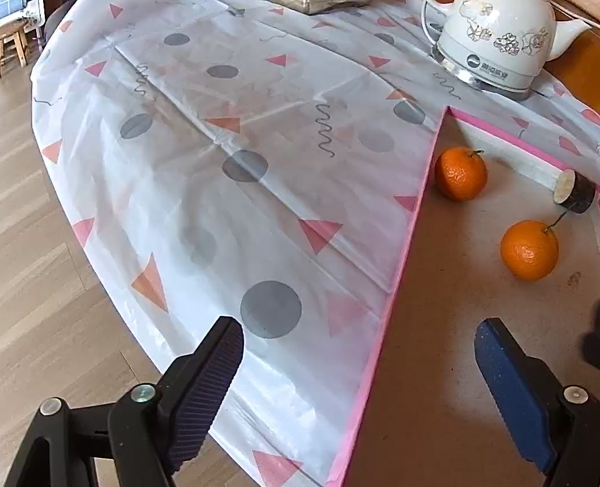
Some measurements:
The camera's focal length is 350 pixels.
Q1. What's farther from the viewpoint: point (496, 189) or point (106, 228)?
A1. point (496, 189)

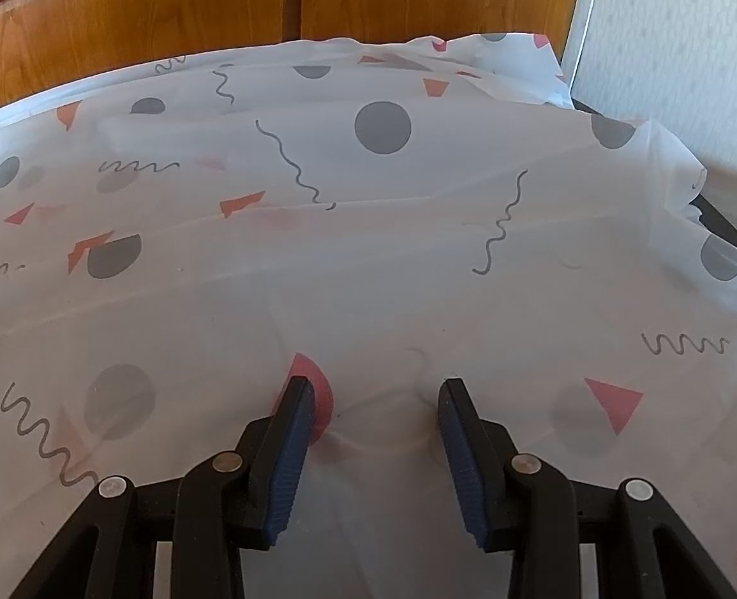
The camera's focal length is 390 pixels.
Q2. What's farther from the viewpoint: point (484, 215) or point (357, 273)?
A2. point (484, 215)

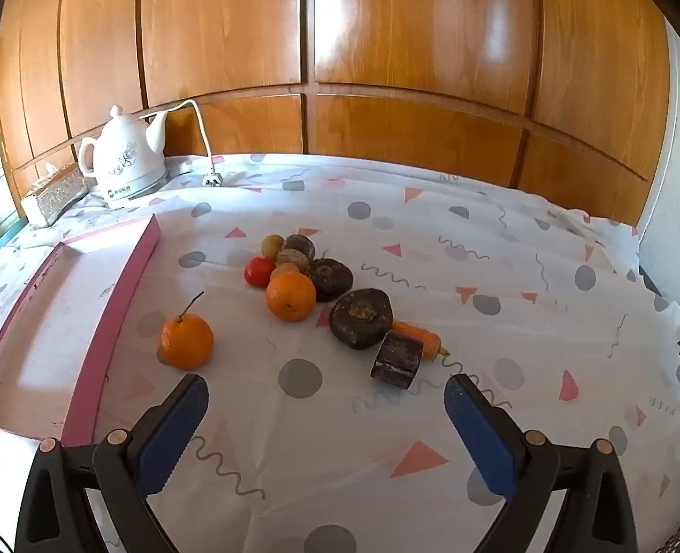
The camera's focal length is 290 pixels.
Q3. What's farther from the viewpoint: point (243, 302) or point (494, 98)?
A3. point (494, 98)

